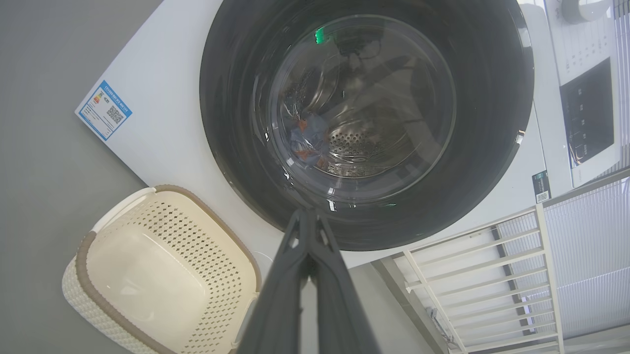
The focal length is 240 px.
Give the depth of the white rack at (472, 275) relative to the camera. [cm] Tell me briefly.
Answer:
From where the picture was taken, the white rack at (472, 275) is about 170.4 cm away.
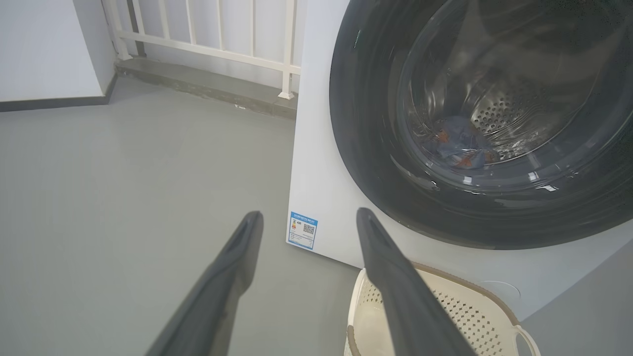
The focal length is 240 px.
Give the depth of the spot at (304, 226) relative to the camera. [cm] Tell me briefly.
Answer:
From where the picture was taken, the spot at (304, 226) is about 57.6 cm away.
